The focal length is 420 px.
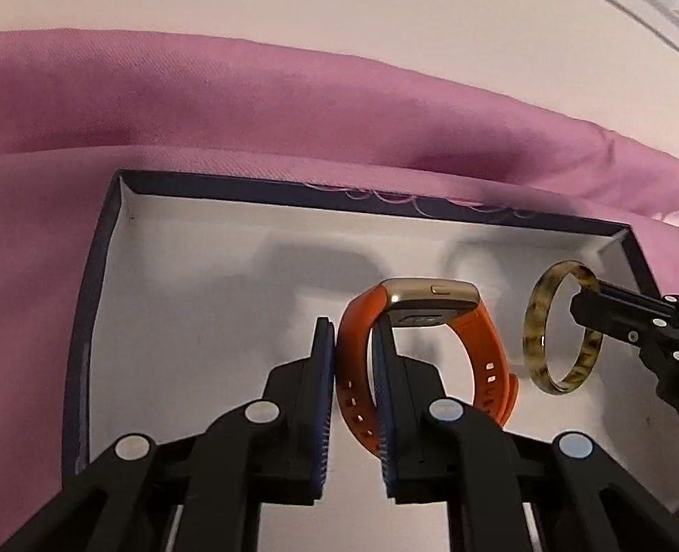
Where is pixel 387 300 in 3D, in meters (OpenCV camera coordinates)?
(0.014, 0.008, 0.127)

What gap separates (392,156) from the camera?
248mm

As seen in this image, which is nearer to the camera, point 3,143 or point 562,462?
point 562,462

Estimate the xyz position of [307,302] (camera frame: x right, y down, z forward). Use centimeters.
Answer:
(-1.3, 1.1, 17.7)

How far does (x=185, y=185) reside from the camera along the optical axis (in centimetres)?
16.1

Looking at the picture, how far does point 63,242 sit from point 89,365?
0.063 meters

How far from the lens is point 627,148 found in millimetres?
283

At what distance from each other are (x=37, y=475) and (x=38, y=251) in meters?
0.092

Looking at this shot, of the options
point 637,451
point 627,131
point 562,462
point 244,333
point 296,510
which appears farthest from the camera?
point 627,131

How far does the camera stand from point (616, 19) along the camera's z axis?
193 mm

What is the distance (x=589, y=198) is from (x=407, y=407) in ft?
1.022

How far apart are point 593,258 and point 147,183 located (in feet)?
0.881

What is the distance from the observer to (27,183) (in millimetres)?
152

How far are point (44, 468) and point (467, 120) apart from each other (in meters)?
0.278

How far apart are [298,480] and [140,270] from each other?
12.4 centimetres

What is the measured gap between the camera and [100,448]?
0.382ft

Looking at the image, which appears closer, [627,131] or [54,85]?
[54,85]

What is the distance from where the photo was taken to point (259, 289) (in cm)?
17.4

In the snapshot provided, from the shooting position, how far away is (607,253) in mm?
249

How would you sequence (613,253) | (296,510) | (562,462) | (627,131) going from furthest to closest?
1. (627,131)
2. (613,253)
3. (296,510)
4. (562,462)

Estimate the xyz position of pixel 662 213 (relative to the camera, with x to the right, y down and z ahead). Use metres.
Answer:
(0.341, -0.054, 0.350)

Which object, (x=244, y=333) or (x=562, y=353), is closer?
(x=244, y=333)

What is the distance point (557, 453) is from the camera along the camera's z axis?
65 mm
